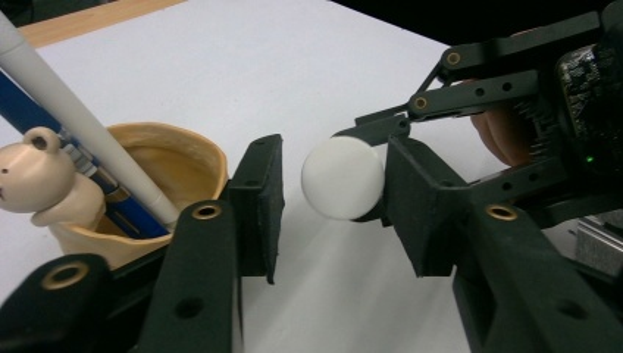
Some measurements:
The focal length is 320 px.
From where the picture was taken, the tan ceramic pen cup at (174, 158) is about 17.3 centimetres away.
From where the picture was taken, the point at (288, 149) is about 26.7 centimetres away.
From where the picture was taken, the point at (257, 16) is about 41.5 centimetres away.
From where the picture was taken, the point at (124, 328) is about 6.4 centimetres away.
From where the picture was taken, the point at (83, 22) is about 39.4 centimetres away.
